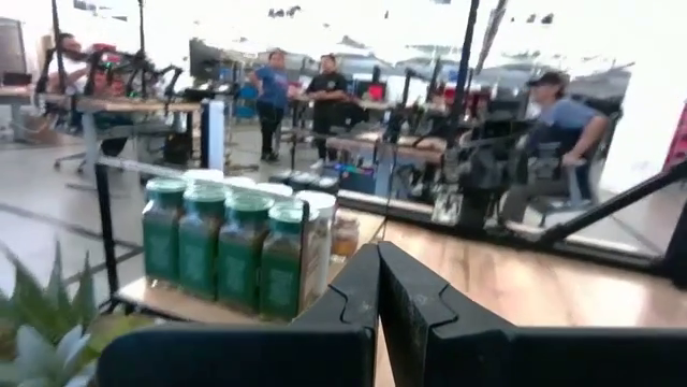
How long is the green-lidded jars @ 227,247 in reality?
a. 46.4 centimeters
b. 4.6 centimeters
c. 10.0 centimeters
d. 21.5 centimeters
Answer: c
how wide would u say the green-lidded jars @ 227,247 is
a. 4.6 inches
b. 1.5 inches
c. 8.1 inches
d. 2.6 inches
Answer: b
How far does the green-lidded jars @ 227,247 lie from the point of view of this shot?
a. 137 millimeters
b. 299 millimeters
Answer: b
